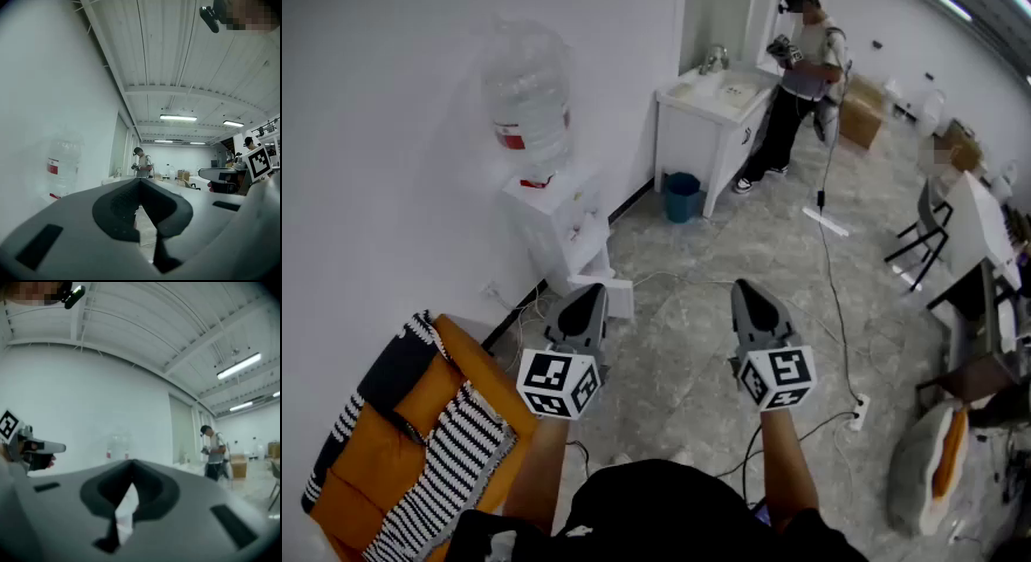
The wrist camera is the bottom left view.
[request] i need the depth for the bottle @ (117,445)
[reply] 789mm
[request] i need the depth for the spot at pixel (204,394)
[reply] 2519mm
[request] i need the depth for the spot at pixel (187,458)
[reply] 1659mm
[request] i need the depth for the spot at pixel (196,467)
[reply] 1360mm
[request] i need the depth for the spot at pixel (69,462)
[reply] 687mm
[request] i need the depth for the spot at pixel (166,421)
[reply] 1663mm
